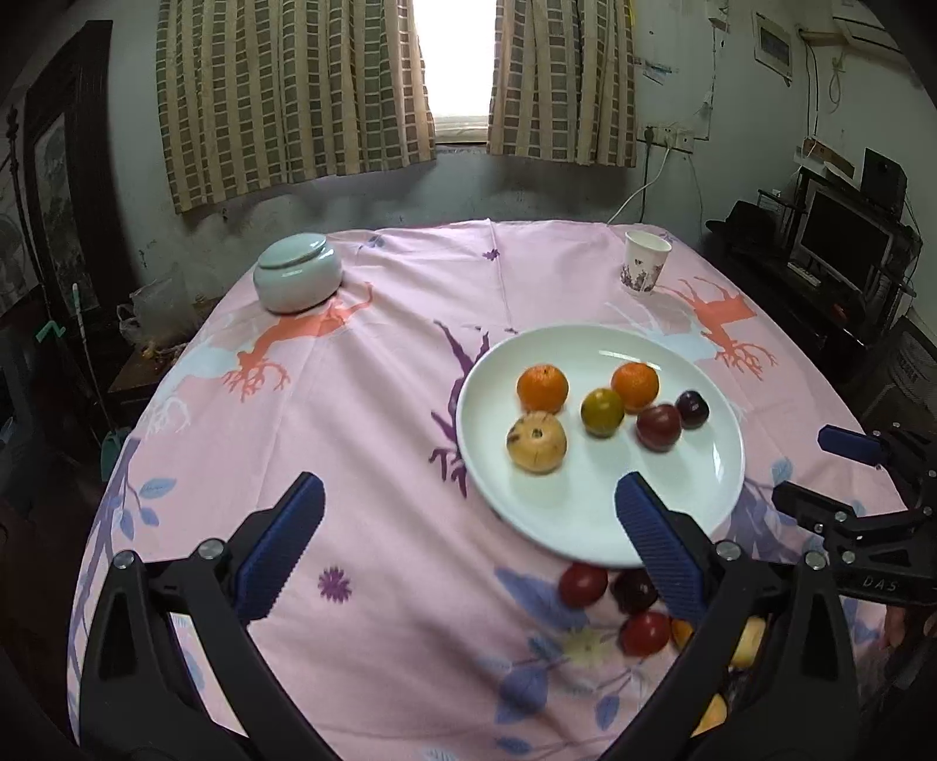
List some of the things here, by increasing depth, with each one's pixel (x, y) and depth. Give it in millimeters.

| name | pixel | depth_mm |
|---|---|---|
| yellow round fruit | [682, 630] | 153 |
| red tomato | [645, 634] | 153 |
| red tomato | [581, 585] | 185 |
| white plate | [569, 511] | 242 |
| yellow round fruit | [536, 443] | 255 |
| green tomato | [602, 411] | 276 |
| orange tangerine | [637, 384] | 292 |
| orange tangerine | [544, 387] | 297 |
| white paper cup | [646, 253] | 431 |

